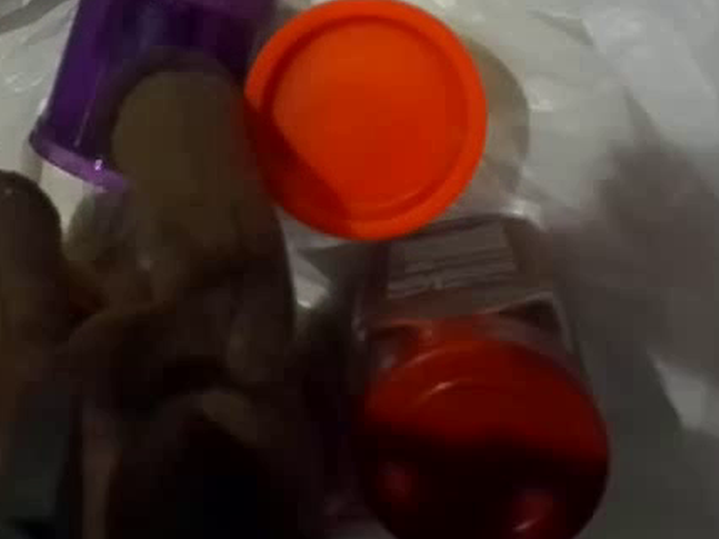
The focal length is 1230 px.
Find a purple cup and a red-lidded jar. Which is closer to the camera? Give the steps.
Purple cup: at (172, 14), depth: about 26.8 cm
Red-lidded jar: at (479, 420), depth: about 20.8 cm
Depths: 20.8 < 26.8
Closer to the camera: red-lidded jar
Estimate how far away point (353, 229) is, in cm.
25.8
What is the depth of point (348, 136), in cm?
25.9
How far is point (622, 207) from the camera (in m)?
0.292
